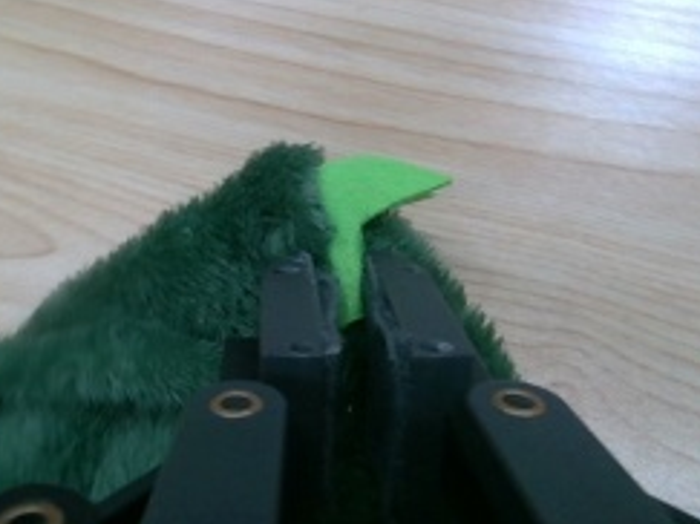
(1) What's the distance from my viewpoint to the spot at column 424, row 133 in inches?
Solution: 5.5
(2) How far away does the spot at column 324, row 246 sit from the point where this was shot in inches?
Solution: 4.0
(3) From where this photo was taken, how far away is the spot at column 252, row 67 in inches?
Solution: 5.9
